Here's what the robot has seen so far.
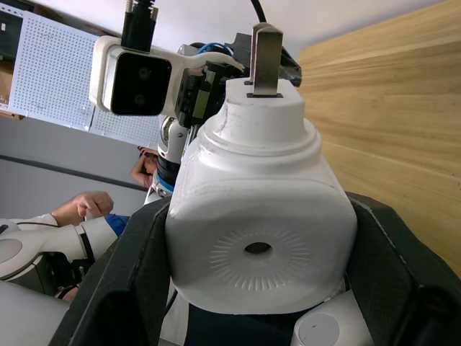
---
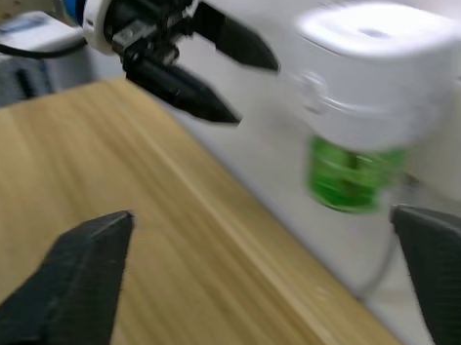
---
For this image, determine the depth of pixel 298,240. 0.410 m
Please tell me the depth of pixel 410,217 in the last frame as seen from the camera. 0.095 m
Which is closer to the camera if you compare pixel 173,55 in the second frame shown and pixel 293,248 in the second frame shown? pixel 173,55 in the second frame shown
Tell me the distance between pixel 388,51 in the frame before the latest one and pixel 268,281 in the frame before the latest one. 0.414 m
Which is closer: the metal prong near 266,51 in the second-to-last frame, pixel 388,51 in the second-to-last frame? the metal prong near 266,51 in the second-to-last frame
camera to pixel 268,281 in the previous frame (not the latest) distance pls 0.090 m
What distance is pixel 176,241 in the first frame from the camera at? 0.078 m
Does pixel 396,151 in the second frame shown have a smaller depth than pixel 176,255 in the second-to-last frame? no
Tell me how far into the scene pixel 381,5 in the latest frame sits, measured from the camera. 0.180 m
